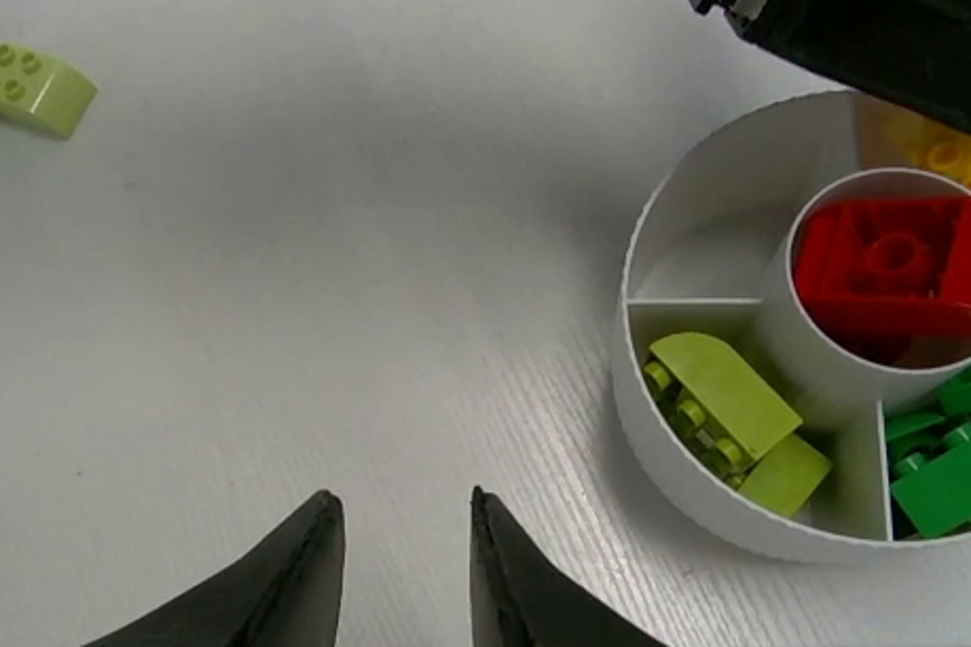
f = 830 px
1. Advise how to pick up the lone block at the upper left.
Grip it gently by opposite sides
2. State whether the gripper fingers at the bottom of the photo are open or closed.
Open
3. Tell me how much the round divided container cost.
The photo can't show what the container cost.
4. How far are the fingers' ends from the round white plastic dish near x=709, y=223?
Close to 0.234 m.
